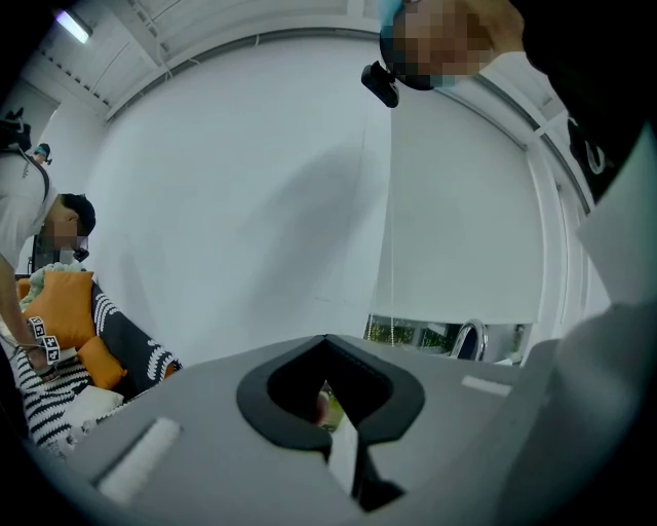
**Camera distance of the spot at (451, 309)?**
Maybe 54.4 cm.

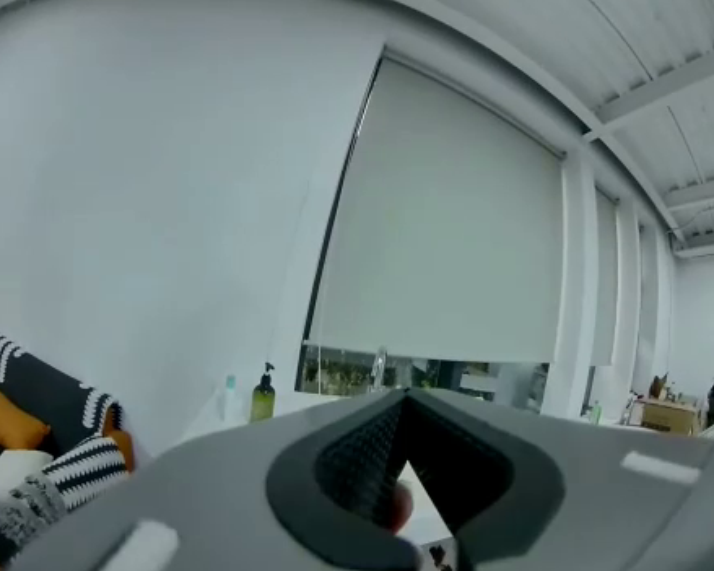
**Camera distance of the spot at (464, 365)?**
Maybe 114.1 cm.

